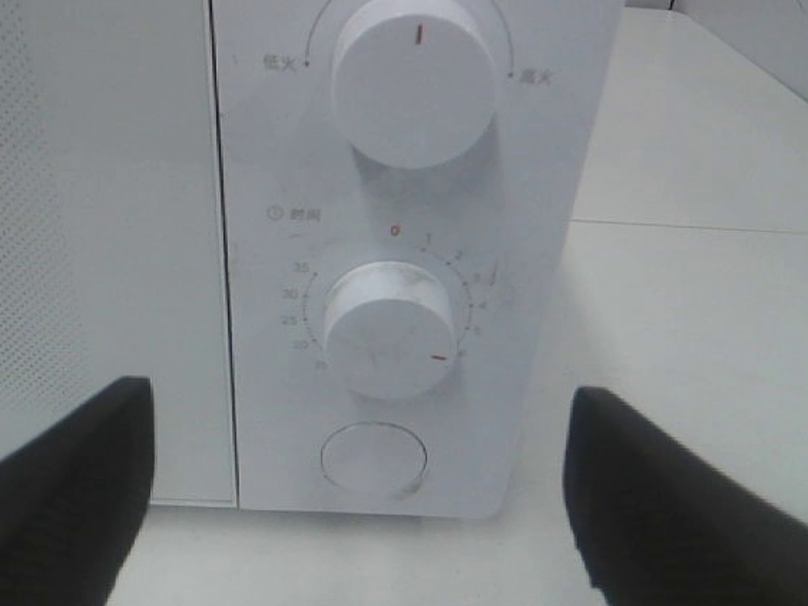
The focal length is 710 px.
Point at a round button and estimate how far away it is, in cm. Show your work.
Location: (373, 460)
Opposite edges: (321, 461), (426, 461)
Size in the image = 426 - 321 = 105 px
Physical size ≈ 3.5 cm
Distance from the camera = focal length · physical size / size in the image = 710 · 3.5 / 105 = 23.7 cm
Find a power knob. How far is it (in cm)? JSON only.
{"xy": [414, 79], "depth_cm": 15.6}
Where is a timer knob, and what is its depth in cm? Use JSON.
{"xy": [390, 330], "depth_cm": 19.1}
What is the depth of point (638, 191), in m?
0.520
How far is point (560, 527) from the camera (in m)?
0.273
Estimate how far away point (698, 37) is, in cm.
88.3
